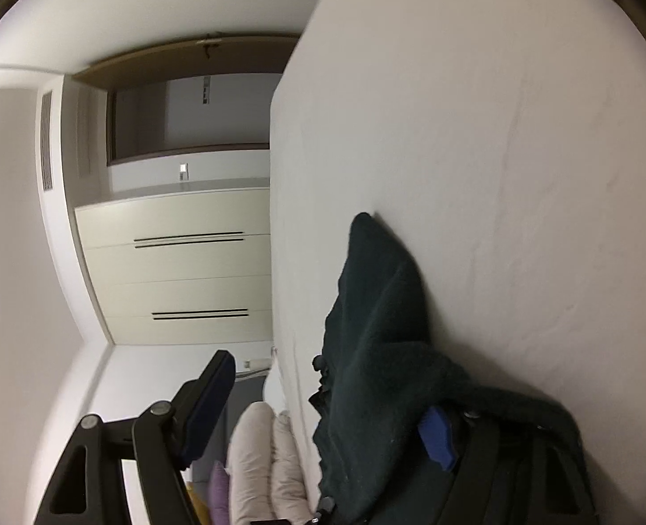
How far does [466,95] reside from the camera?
7.5 centimetres

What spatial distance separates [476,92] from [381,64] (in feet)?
0.28

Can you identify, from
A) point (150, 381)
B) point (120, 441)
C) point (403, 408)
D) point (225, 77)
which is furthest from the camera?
point (225, 77)

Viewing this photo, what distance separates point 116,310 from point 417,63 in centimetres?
292.2

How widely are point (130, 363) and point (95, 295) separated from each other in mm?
760

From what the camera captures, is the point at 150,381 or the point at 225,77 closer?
the point at 150,381

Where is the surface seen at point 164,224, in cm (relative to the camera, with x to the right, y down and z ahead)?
(-127.3, -32.4, 192.9)

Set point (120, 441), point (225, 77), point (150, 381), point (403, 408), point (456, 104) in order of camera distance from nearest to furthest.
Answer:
point (120, 441) < point (456, 104) < point (403, 408) < point (150, 381) < point (225, 77)

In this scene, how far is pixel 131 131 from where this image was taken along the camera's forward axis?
2.35 m

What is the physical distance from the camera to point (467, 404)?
8.0 cm

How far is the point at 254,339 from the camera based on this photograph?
2552 millimetres

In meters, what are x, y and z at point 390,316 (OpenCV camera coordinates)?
(0.036, 0.028, 0.140)

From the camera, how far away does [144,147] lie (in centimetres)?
248.0

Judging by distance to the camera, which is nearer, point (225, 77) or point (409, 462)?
point (409, 462)

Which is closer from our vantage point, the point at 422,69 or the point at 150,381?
the point at 422,69

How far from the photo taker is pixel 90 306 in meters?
2.01

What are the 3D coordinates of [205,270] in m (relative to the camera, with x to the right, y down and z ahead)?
(-0.999, 0.063, 2.178)

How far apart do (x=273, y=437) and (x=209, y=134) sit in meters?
2.95

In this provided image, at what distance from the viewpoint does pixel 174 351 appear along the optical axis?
7.601 ft

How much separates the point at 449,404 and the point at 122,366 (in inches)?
113.78

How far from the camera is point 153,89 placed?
2246 millimetres

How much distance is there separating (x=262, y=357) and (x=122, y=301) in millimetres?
1491

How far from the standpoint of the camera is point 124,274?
6.502 ft
